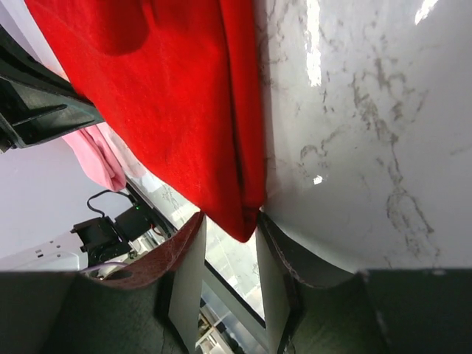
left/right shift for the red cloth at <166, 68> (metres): left: 0.02
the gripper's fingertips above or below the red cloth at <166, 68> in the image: below
